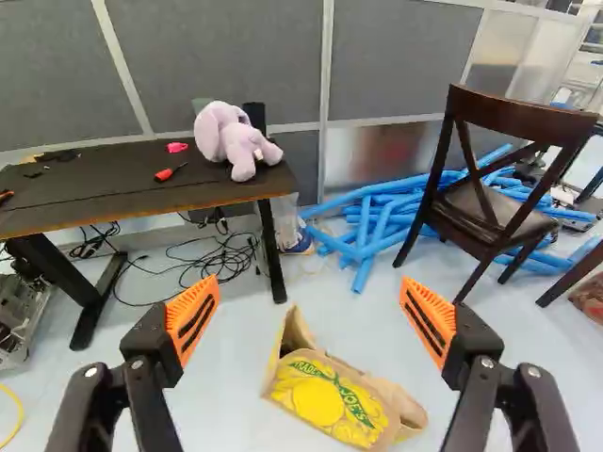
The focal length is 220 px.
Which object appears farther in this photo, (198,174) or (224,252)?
(224,252)

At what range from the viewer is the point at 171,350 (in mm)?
116

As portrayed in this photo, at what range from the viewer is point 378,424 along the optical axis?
0.64 meters

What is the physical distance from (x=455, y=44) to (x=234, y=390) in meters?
2.00

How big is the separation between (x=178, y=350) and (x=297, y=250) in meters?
1.24

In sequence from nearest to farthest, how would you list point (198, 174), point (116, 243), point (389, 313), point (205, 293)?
1. point (205, 293)
2. point (198, 174)
3. point (389, 313)
4. point (116, 243)

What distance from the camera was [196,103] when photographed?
101.5 centimetres

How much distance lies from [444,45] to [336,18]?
639mm

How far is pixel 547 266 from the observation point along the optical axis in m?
1.27

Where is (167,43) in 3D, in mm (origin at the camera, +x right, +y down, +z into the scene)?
(-600, -801, 911)

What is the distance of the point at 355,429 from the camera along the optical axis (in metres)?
0.69

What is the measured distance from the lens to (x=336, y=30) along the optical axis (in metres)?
1.01

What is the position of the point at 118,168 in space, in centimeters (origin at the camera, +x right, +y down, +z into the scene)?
(-73.9, -25.8, 84.9)

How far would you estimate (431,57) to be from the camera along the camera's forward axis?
1.20 m

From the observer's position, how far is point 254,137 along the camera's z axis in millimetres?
745

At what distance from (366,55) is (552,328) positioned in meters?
1.63

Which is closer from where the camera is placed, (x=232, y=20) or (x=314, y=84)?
(x=232, y=20)
